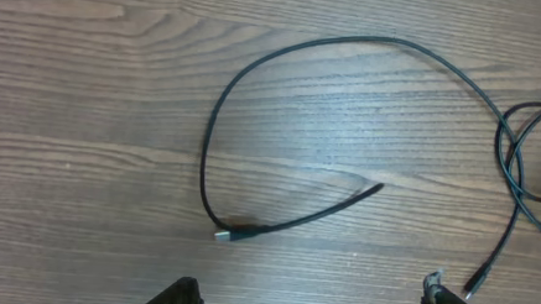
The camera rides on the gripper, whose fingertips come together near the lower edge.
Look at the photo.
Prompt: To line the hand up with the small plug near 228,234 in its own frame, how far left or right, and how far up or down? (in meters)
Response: 0.08 left, then 0.15 down

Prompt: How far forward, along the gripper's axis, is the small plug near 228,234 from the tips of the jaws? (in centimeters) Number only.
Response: 23

